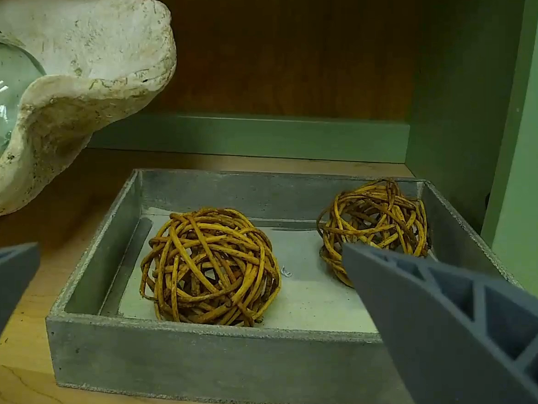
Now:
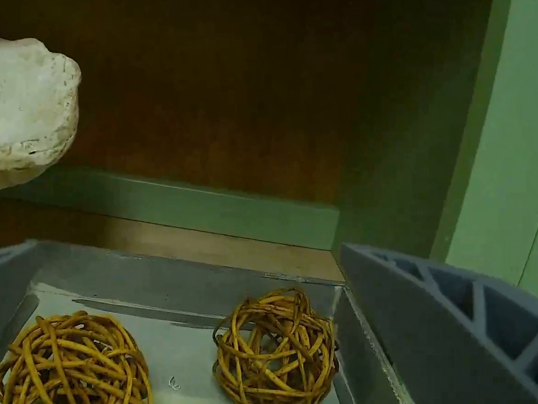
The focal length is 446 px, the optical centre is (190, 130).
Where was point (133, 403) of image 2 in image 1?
[267, 268]
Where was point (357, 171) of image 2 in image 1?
[424, 82]
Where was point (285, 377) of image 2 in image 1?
[386, 253]
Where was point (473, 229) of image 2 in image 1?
out of view
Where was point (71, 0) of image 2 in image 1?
out of view
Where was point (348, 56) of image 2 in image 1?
out of view
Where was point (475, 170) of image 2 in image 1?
[537, 44]
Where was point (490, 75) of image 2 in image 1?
out of view
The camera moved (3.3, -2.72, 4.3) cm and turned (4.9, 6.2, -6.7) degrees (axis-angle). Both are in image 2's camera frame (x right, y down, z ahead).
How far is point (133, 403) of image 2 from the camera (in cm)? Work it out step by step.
Same point in image 1: (267, 268)
Lens distortion: too large to triangulate
Estimated depth ≈ 20.3 cm
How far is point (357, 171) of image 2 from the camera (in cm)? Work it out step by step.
Same point in image 1: (424, 82)
Lens distortion: too large to triangulate
Estimated depth ≈ 47.7 cm
